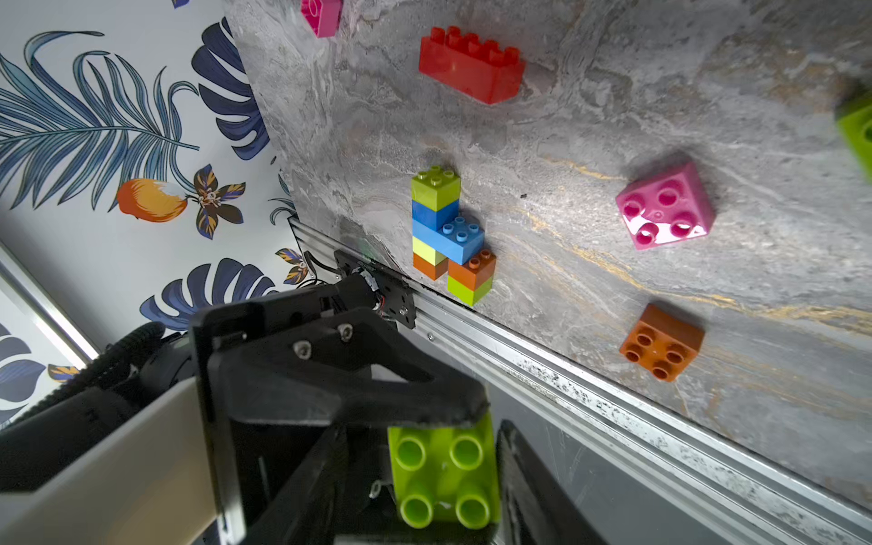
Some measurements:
(1) How far back from the lens is the red brick?
[a] 181 mm [b] 279 mm
Solution: [a] 181 mm
(2) How long is the red brick in reality?
[a] 69 mm [b] 36 mm [c] 134 mm [d] 18 mm
Solution: [a] 69 mm
